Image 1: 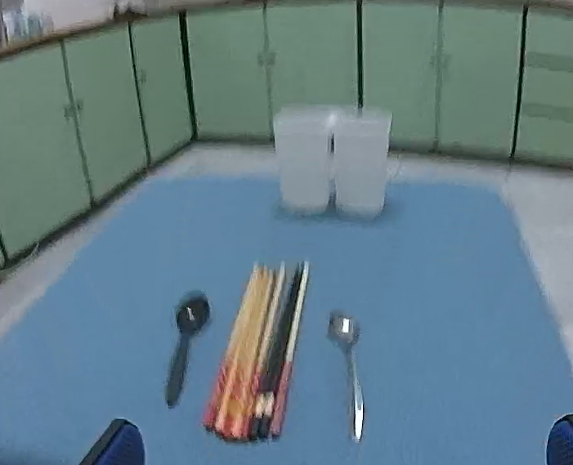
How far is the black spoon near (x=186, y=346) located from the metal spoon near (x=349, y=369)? 15cm
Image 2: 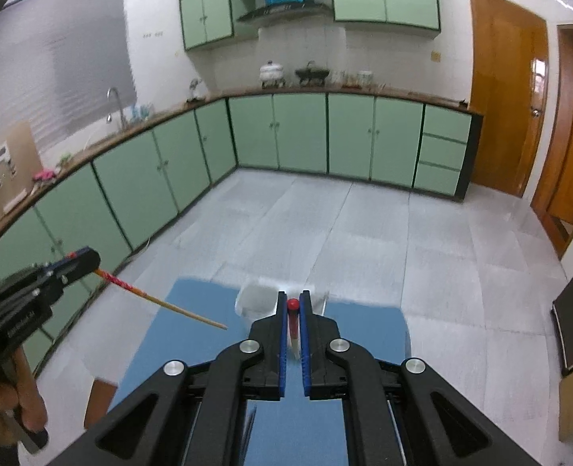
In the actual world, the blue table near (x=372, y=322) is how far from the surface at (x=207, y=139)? 192cm
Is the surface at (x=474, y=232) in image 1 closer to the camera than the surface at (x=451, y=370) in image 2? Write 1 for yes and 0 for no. 1
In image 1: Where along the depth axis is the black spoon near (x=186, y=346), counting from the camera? 46cm
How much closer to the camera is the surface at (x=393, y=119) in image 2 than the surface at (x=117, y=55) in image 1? 51cm
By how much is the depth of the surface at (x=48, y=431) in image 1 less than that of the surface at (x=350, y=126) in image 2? 132cm
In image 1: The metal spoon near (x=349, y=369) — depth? 42cm
